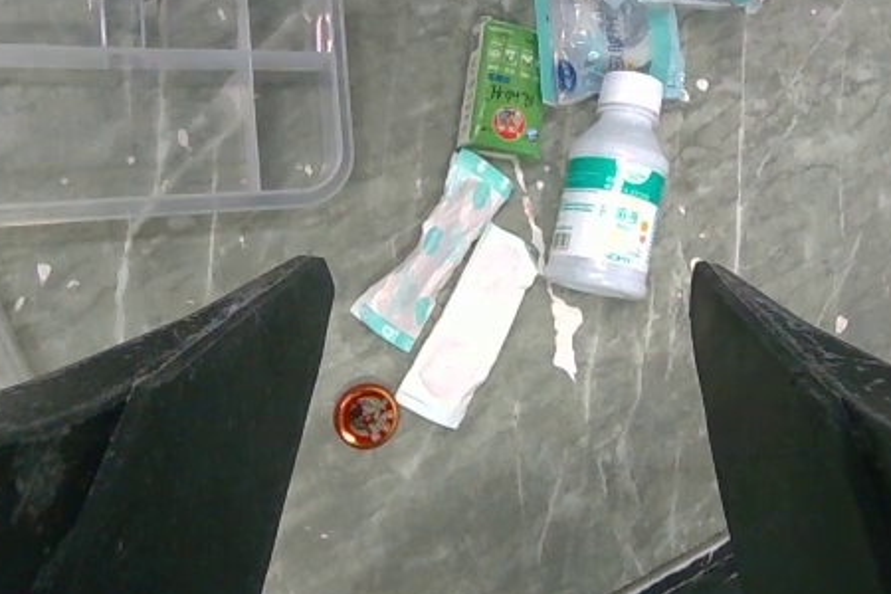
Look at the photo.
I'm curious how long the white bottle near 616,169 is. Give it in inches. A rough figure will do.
4
